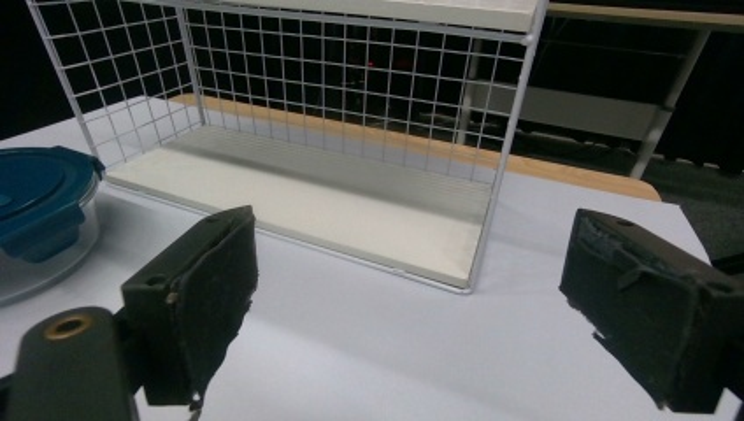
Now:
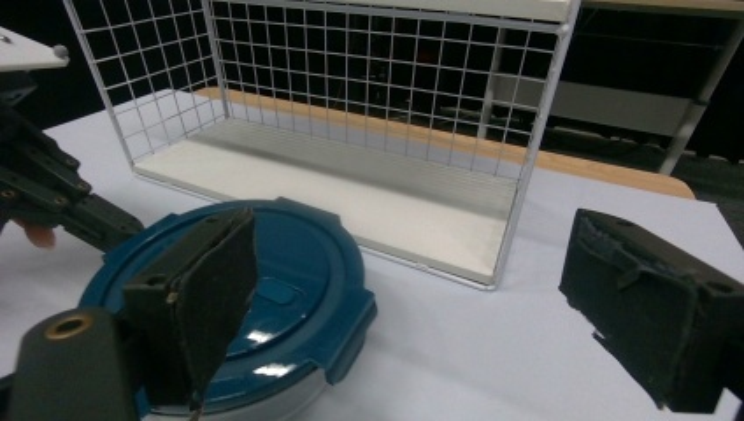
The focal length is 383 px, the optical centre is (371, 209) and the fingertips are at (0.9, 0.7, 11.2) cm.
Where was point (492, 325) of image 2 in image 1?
[468, 328]
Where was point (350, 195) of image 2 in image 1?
[327, 202]
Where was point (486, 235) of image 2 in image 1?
[462, 240]
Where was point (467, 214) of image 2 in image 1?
[443, 219]
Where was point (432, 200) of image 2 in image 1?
[409, 206]
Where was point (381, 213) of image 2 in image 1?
[358, 219]
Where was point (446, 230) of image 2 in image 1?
[422, 235]
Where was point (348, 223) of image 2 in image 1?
[324, 230]
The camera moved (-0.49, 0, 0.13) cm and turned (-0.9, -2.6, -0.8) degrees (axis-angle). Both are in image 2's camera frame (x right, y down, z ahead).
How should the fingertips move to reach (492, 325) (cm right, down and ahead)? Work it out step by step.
Match in image 1: (468, 328)
Lens distortion: small
With the camera's turn undone = (468, 328) rotated by (0.9, 2.6, 0.8) degrees = (485, 324)
Parallax in x = 485 − 492 = -7 px, too small to triangulate
Estimated depth ≈ 27.0 cm
Right of the camera = (x − centre x) × depth / focal length = (492 − 371) × 27.0 / 383 = 8.5 cm
Down from the camera = (y − centre y) × depth / focal length = (325 − 209) × 27.0 / 383 = 8.2 cm
Offset = (right, down, depth) − fingertips = (8.5, 8.2, 27.0) − (0.9, 0.7, 11.2) = (7.6, 7.5, 15.8) cm
Between the fingers? no
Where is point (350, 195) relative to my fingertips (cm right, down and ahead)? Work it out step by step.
Match in image 1: (327, 202)
Lens distortion: small
With the camera's turn undone = (327, 202) rotated by (0.9, 2.6, 0.8) degrees = (345, 196)
Parallax in x = 345 − 350 = -5 px, too small to triangulate
Estimated depth ≈ 37.6 cm
Right of the camera = (x − centre x) × depth / focal length = (350 − 371) × 37.6 / 383 = -2.1 cm
Down from the camera = (y − centre y) × depth / focal length = (195 − 209) × 37.6 / 383 = -1.4 cm
Offset = (right, down, depth) − fingertips = (-2.1, -1.4, 37.6) − (0.9, 0.7, 11.2) = (-3.0, -2.1, 26.4) cm
Between the fingers? no
